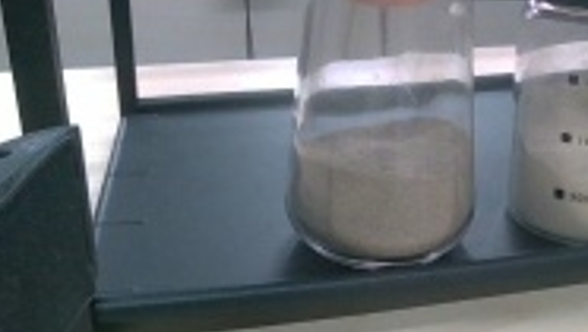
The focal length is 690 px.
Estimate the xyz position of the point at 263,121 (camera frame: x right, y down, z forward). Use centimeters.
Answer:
(-1.7, -2.8, 42.0)

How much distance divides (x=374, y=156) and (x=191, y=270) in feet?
0.27

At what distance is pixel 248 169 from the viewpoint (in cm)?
35.2

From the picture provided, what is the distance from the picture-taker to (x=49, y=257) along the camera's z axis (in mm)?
88

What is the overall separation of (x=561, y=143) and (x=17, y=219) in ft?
0.76

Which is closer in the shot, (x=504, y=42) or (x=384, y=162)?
(x=384, y=162)

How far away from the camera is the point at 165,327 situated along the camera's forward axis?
248mm

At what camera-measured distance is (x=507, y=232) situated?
283 mm

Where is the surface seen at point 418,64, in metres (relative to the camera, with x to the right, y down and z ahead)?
(0.042, -0.034, 0.227)

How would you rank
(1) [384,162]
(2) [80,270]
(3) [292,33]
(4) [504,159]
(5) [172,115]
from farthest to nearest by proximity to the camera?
(3) [292,33]
(5) [172,115]
(4) [504,159]
(1) [384,162]
(2) [80,270]

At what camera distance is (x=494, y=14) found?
1.69m

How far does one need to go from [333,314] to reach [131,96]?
9.11 inches

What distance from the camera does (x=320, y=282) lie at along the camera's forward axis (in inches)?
9.53

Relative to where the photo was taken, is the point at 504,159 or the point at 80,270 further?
the point at 504,159

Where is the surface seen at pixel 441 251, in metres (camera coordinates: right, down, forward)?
(0.056, 0.032, 0.260)

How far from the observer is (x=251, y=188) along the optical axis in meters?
0.33

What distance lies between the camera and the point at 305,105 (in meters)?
0.25

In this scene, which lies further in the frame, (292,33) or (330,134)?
(292,33)

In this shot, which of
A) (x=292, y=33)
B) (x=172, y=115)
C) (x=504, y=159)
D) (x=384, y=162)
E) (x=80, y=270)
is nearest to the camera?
(x=80, y=270)

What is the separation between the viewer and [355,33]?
0.740 ft

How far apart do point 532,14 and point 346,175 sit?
10.2 centimetres
